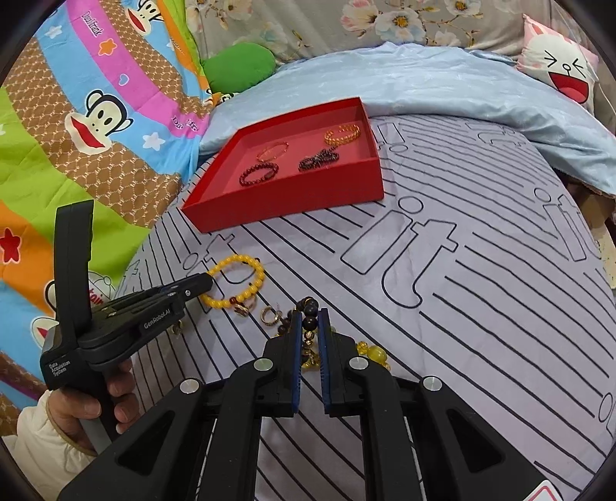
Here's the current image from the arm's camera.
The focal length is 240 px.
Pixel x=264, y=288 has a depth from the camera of 22 centimetres.
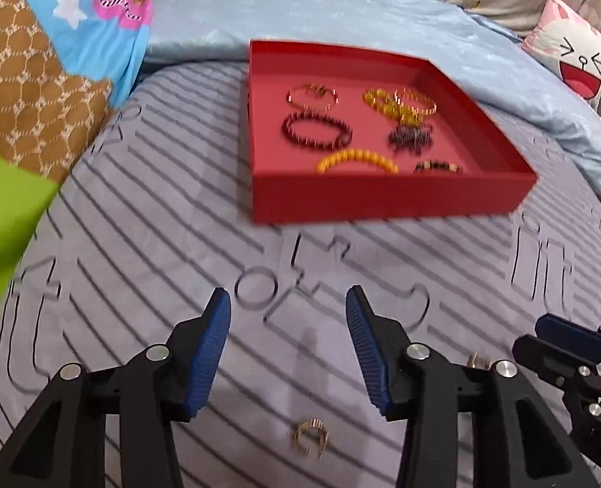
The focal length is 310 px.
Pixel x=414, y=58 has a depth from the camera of 34 centimetres.
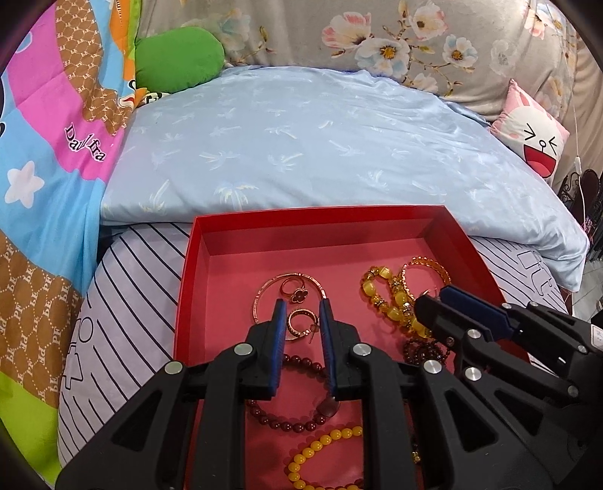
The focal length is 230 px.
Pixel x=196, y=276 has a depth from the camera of 16 centimetres.
